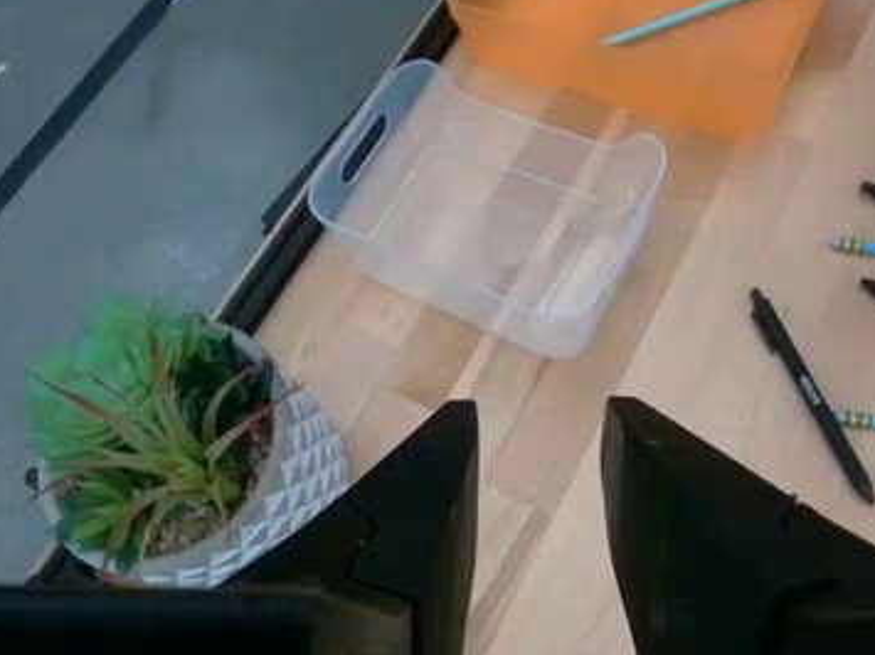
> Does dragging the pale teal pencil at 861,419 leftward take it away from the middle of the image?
no
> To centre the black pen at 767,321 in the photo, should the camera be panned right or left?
right
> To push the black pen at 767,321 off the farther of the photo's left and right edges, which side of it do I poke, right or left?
right
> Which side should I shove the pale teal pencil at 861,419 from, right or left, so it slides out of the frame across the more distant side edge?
right
